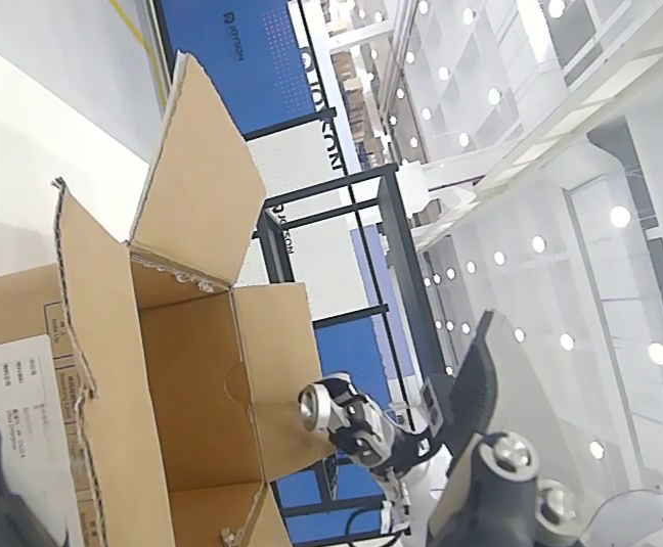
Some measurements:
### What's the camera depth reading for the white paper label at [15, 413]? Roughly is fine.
~0.2 m

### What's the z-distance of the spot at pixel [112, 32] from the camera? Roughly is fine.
~2.6 m

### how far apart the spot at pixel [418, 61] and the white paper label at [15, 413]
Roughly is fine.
~6.5 m

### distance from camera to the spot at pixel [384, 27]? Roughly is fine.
~5.8 m

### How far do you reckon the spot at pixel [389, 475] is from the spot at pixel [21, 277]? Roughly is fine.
~0.5 m

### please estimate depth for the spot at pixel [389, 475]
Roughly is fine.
~0.6 m

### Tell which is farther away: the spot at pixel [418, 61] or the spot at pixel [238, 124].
The spot at pixel [418, 61]

